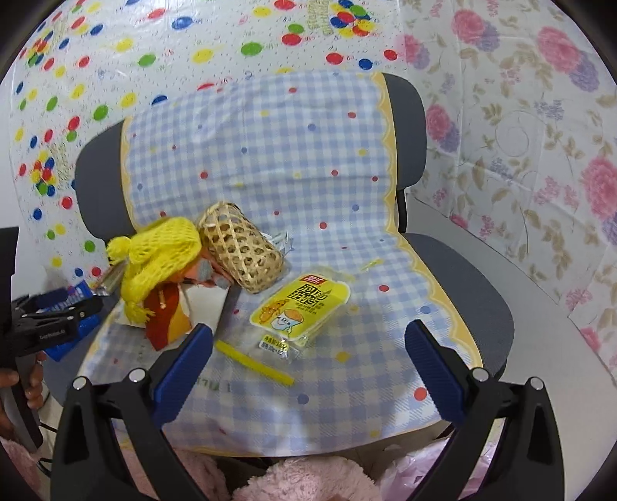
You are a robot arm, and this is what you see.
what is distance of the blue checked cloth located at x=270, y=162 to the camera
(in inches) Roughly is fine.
It's roughly 16 inches from the lens.
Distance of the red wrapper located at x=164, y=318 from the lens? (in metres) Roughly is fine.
Roughly 0.27 metres from the viewpoint.
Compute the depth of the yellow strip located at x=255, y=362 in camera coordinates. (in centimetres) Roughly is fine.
The camera is 23 centimetres from the yellow strip located at x=255, y=362.
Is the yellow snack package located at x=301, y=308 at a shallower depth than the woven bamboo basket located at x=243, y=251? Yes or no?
Yes
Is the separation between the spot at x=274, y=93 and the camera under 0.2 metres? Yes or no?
No
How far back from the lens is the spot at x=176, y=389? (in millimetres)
I'd estimate 68 millimetres.
